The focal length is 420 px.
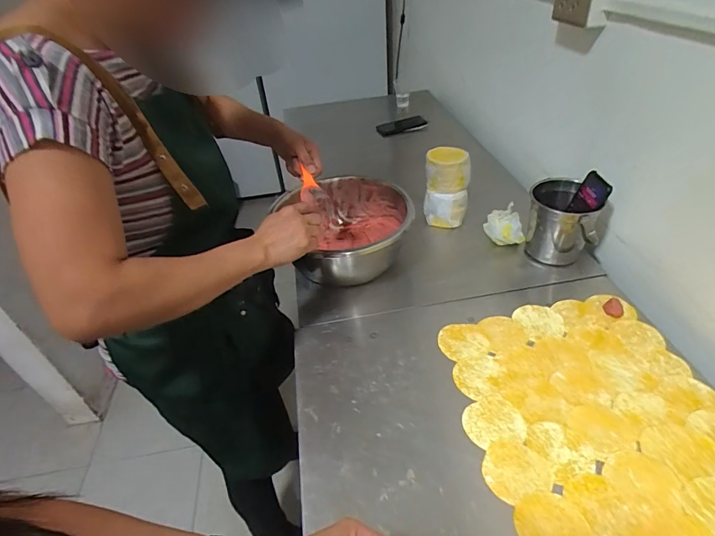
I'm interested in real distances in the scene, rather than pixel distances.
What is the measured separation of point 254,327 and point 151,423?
3.725 feet

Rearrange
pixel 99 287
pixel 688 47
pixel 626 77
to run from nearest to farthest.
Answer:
pixel 99 287, pixel 688 47, pixel 626 77

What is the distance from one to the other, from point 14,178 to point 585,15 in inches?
35.34

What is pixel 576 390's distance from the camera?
2.043ft

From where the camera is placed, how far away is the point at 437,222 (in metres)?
0.970

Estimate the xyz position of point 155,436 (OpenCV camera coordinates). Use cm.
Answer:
(-76.2, 63.5, 157.0)

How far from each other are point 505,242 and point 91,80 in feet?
2.471

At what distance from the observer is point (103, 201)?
18.38 inches

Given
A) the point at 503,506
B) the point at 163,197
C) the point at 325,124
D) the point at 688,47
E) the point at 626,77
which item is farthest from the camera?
the point at 325,124

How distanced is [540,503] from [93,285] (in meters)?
0.573

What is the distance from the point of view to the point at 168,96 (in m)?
0.590

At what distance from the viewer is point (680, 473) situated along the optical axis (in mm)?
521

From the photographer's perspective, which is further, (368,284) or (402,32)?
(402,32)

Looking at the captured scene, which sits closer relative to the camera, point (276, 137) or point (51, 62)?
point (51, 62)

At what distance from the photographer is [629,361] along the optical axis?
0.652 m

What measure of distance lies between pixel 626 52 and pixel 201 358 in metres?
0.909

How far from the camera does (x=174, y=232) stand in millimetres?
606

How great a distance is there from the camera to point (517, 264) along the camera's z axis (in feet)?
2.796

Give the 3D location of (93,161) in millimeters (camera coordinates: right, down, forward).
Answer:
(-287, -116, 451)

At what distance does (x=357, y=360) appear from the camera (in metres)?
0.695

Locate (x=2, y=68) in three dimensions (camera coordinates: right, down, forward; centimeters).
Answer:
(-37.2, -20.9, 43.6)

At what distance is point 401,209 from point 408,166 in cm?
65.3

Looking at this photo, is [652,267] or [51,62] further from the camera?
[652,267]
